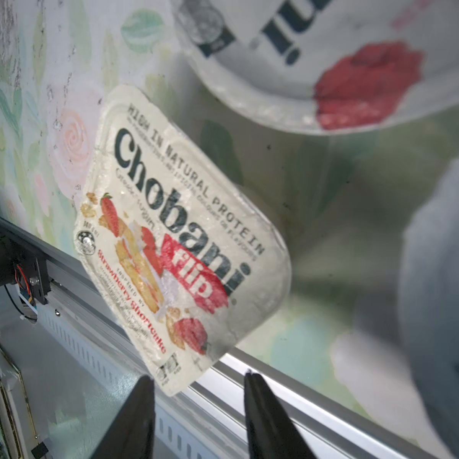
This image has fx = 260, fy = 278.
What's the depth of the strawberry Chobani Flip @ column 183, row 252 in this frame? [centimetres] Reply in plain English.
That's 10.4 cm.
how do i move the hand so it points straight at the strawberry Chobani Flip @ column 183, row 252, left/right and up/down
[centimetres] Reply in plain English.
0.5 cm left and 3.6 cm up, roughly.
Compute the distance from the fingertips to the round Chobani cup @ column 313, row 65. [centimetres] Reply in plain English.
9.7 cm.
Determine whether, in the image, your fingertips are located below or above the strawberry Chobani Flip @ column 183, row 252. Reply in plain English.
The fingertips appear below the strawberry Chobani Flip @ column 183, row 252 in the image.
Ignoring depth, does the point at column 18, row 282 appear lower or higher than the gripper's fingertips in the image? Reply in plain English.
The point at column 18, row 282 is higher in the image.
